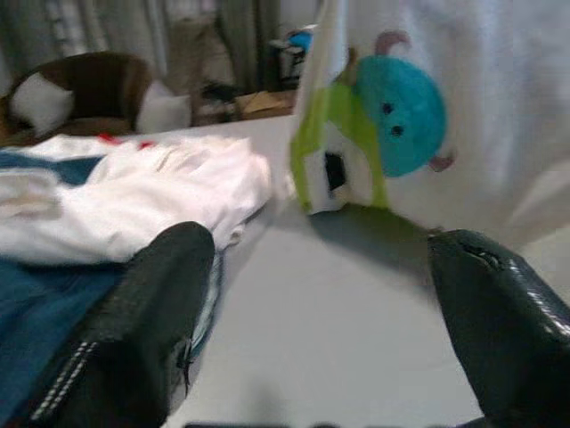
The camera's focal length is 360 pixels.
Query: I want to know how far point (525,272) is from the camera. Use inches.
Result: Around 2.8 in.
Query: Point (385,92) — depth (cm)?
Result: Its depth is about 28.2 cm.
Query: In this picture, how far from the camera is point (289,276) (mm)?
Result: Approximately 361 mm.
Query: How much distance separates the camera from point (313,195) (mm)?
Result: Point (313,195) sits about 388 mm away.
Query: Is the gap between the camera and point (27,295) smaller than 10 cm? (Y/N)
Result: N
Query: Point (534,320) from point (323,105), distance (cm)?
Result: That's roughly 27.2 cm.
